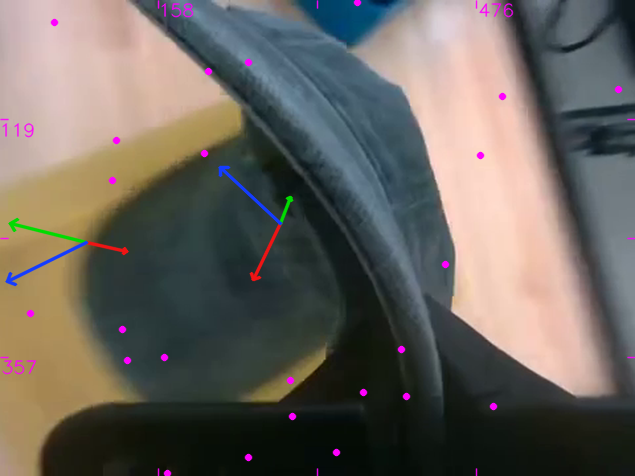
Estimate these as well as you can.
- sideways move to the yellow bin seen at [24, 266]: 22 cm to the left
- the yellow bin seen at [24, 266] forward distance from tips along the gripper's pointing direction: 14 cm
